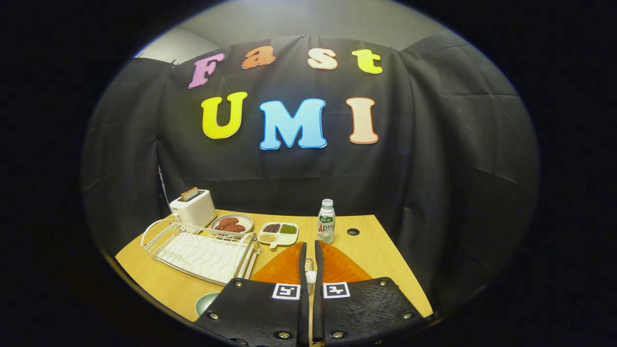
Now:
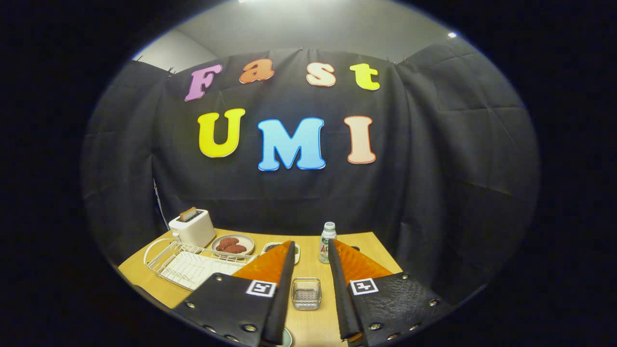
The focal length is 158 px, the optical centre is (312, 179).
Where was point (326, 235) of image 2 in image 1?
[323, 213]
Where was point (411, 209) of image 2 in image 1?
[415, 194]
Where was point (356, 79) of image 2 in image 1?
[358, 63]
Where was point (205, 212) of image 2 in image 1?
[206, 192]
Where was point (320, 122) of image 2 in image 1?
[321, 103]
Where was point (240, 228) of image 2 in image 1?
[241, 209]
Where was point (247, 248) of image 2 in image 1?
[245, 228]
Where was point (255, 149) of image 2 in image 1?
[257, 130]
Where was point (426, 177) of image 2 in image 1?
[430, 160]
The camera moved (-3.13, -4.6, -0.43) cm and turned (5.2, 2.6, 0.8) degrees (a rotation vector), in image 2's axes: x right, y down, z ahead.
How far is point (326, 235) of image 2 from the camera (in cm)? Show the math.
In image 1: (323, 213)
Lens distortion: too large to triangulate
Depth by eye ≈ 49.9 cm
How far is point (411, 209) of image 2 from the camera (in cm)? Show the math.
In image 1: (415, 194)
Lens distortion: too large to triangulate
Depth by eye ≈ 75.5 cm
